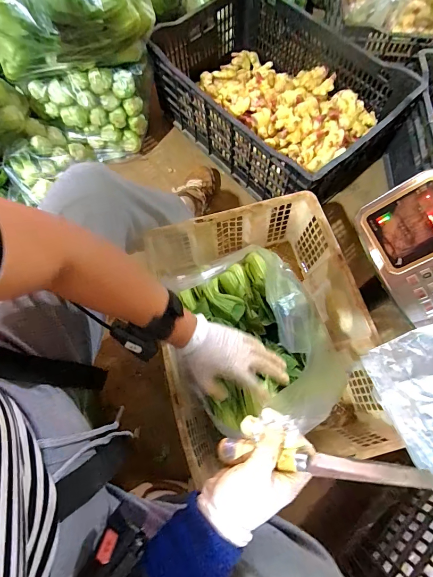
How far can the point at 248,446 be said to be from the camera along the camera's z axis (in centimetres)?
33.2

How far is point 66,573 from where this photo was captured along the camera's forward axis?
0.303 metres

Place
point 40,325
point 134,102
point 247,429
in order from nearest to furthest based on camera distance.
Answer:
point 247,429
point 40,325
point 134,102

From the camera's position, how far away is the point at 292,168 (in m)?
0.713

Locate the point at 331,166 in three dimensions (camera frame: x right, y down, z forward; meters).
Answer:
(0.244, -0.260, 0.697)

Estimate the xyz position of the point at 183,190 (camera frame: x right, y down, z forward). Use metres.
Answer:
(-0.086, -0.255, 0.845)

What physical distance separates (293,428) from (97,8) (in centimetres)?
84.6

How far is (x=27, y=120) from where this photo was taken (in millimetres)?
804

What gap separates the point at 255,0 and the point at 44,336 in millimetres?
1054

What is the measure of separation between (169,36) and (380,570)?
1.214 meters

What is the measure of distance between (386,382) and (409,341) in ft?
0.224

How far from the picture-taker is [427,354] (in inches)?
17.79

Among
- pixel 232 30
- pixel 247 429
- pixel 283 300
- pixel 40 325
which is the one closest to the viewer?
pixel 247 429

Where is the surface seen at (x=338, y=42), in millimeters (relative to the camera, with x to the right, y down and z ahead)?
(321, -645, 858)

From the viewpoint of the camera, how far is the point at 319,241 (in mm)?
658

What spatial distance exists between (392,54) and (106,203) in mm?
891

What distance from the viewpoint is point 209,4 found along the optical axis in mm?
880

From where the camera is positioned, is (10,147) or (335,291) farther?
(10,147)

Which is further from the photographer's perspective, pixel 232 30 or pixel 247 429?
pixel 232 30

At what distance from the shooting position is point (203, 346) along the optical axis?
17.90 inches

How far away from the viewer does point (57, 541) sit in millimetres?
296

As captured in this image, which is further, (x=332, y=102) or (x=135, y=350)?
(x=332, y=102)

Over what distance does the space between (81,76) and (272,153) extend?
50.0 cm
